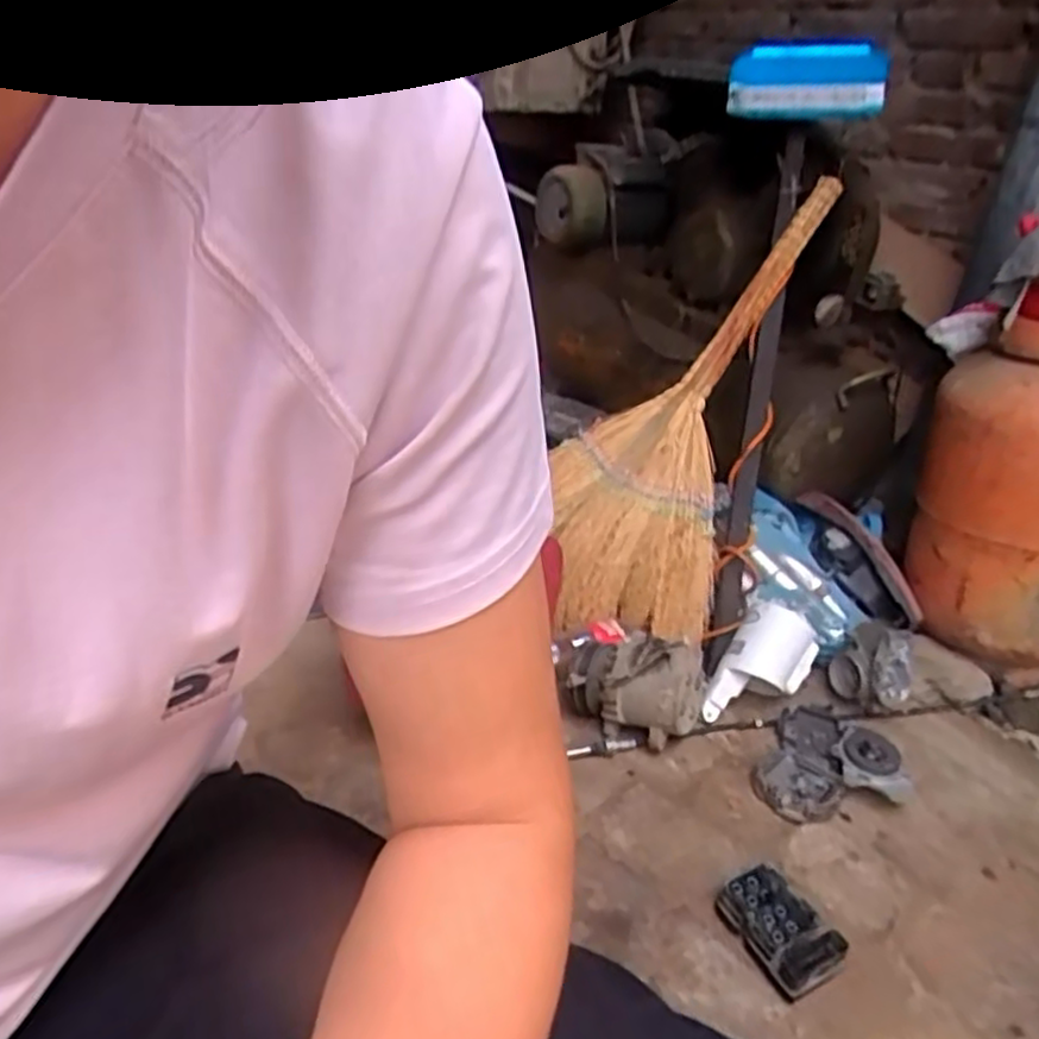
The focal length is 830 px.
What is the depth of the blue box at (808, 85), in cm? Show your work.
Endpoints: (728, 82), (888, 80)
Real size ≈ 25.9 cm
Apparent size = √((888 − 728)² + (82 − 80)²) = 160 px
Depth = focal length × real size ÷ apparent size = 830 × 25.9 ÷ 160 = 134.4 cm
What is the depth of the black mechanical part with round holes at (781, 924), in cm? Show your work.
Endpoints: (739, 874), (826, 981)
Real size ≈ 14.3 cm
Apparent size = √((826 − 739)² + (981 − 874)²) = 138 px
Depth = focal length × real size ÷ apparent size = 830 × 14.3 ÷ 138 = 86.0 cm
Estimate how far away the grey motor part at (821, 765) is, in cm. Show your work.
Endpoints: (751, 781), (911, 781)
Real size ≈ 21.4 cm
Apparent size = 911 − 751 = 160 px
Depth = focal length × real size ÷ apparent size = 830 × 21.4 ÷ 160 = 111.0 cm
